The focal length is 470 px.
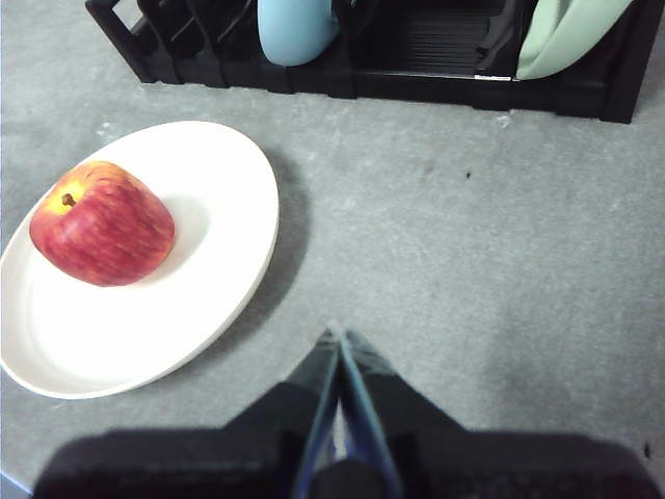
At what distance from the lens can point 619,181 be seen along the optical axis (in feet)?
0.843

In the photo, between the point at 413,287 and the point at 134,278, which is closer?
the point at 413,287

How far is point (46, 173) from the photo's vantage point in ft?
1.318

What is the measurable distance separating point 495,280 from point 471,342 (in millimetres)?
37

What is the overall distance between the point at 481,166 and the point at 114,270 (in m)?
0.227

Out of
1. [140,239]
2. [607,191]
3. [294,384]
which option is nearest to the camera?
[294,384]

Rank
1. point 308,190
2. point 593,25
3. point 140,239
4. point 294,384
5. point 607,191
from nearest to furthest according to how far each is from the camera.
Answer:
point 294,384 < point 593,25 < point 607,191 < point 140,239 < point 308,190

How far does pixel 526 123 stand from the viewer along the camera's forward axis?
0.295 metres

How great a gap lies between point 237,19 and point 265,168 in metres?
0.182

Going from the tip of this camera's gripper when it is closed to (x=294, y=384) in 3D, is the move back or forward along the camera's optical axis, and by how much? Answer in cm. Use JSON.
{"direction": "back", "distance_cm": 3.9}

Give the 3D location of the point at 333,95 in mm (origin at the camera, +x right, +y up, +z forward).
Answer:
(-6, 115, 353)

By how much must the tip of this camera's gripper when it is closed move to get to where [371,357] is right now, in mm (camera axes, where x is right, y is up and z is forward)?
(7, 0, -22)

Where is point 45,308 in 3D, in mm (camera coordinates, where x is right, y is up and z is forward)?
(-193, -39, 307)

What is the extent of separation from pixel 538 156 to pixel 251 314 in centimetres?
19.4

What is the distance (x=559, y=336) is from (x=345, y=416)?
148 mm

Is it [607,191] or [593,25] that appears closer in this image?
[593,25]

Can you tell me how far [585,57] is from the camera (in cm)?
26.8

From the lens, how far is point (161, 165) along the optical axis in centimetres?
34.8

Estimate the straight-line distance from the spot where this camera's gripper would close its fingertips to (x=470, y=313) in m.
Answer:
0.127

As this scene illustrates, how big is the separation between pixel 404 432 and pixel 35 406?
29.8 cm

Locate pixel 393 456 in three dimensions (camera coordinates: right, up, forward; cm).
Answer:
(0.8, -3.1, 7.1)

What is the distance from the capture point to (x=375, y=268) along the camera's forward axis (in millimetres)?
270

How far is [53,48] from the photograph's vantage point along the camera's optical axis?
1.703 feet

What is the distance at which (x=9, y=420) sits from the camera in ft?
0.932

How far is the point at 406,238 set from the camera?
0.274 m

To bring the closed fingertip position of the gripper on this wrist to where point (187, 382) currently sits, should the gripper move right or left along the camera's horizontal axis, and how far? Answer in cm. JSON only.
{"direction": "left", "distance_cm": 8.6}
